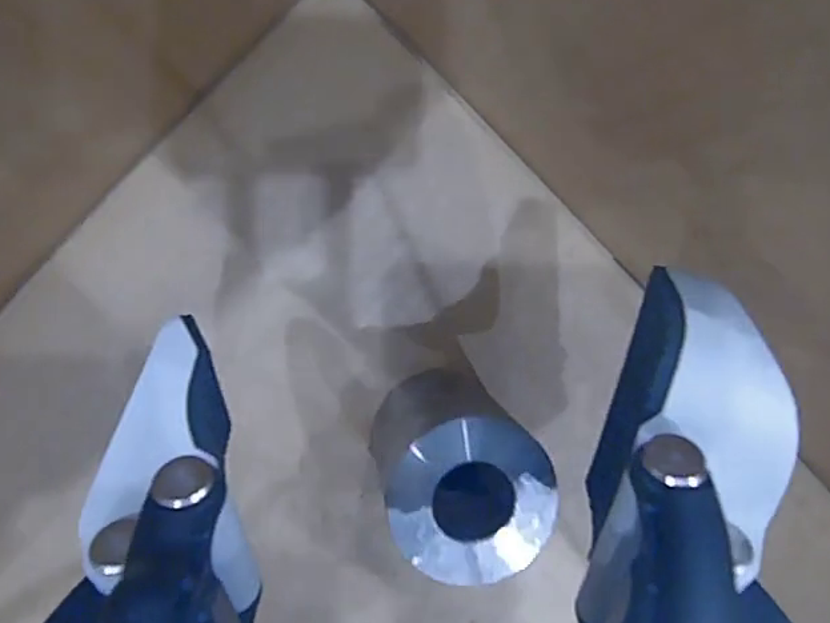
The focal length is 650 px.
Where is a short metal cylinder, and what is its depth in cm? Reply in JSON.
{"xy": [468, 484], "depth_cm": 14.7}
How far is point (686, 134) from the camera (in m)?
0.110
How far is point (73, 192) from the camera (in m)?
0.151
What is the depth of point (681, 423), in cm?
9.2
